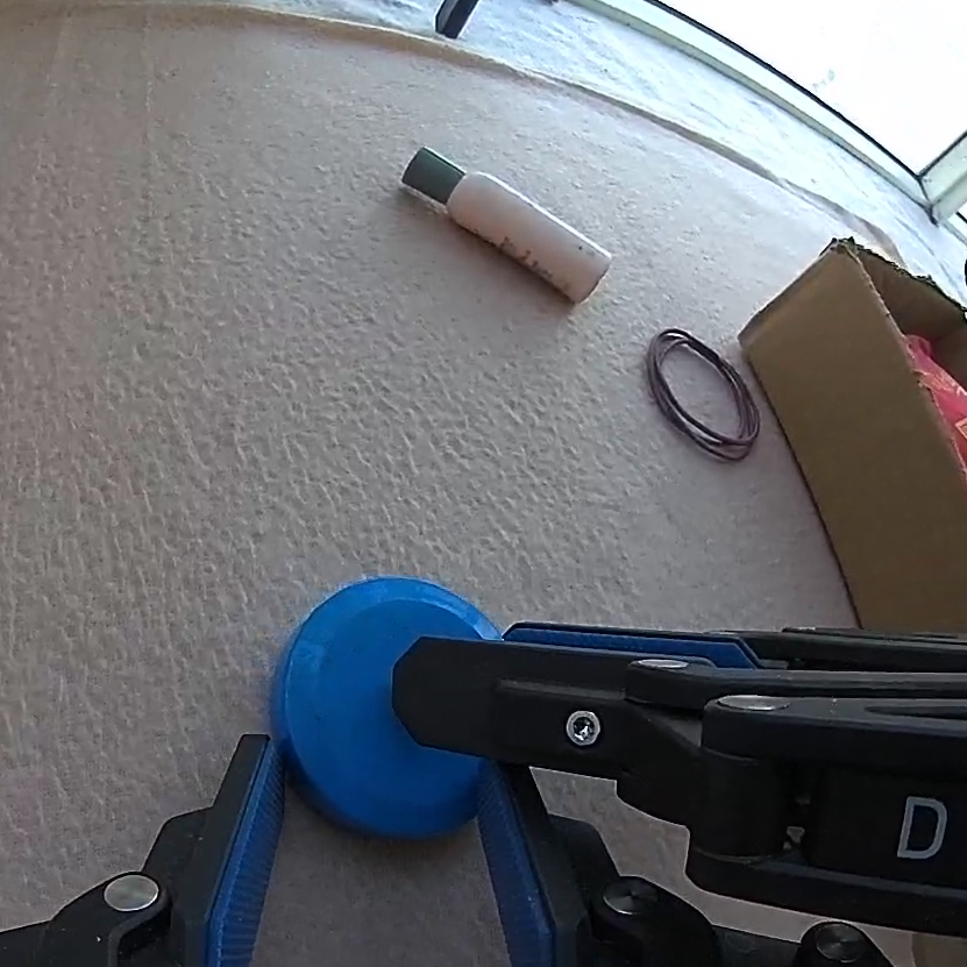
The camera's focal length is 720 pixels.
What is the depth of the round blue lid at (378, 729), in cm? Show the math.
Actual size ≈ 4.7 cm
Opposite edges: (370, 833), (392, 578)
Apparent size = √((392 − 370)² + (833 − 578)²) = 256 px
Distance from the camera = focal length × actual size ÷ apparent size = 720 × 4.7 ÷ 256 = 13.2 cm
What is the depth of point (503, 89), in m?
0.275
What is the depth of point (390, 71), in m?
0.246
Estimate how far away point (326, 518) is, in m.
0.155
